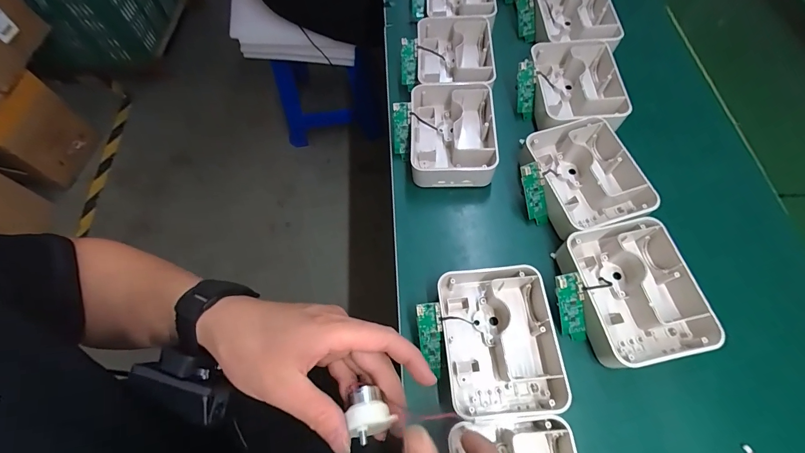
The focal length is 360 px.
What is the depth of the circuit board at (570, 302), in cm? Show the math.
Edge pixels: (568, 273), (574, 341)
Real span ~ 6.5 cm
Span in the image = sqrt((574 - 568)**2 + (341 - 273)**2) = 68 px
Distance from the camera = focal length * real span / span in the image = 360 * 6.5 / 68 = 34.4 cm
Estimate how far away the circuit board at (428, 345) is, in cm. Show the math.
Edge pixels: (429, 302), (438, 379)
Real span ~ 7.1 cm
Span in the image = sqrt((438 - 429)**2 + (379 - 302)**2) = 78 px
Distance from the camera = focal length * real span / span in the image = 360 * 7.1 / 78 = 32.8 cm
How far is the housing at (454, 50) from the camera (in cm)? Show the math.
Edge pixels: (418, 52), (493, 52)
Real span ~ 10.3 cm
Span in the image = 493 - 418 = 75 px
Distance from the camera = focal length * real span / span in the image = 360 * 10.3 / 75 = 49.4 cm
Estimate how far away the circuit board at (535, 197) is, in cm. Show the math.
Edge pixels: (529, 163), (539, 225)
Real span ~ 7.0 cm
Span in the image = sqrt((539 - 529)**2 + (225 - 163)**2) = 63 px
Distance from the camera = focal length * real span / span in the image = 360 * 7.0 / 63 = 40.0 cm
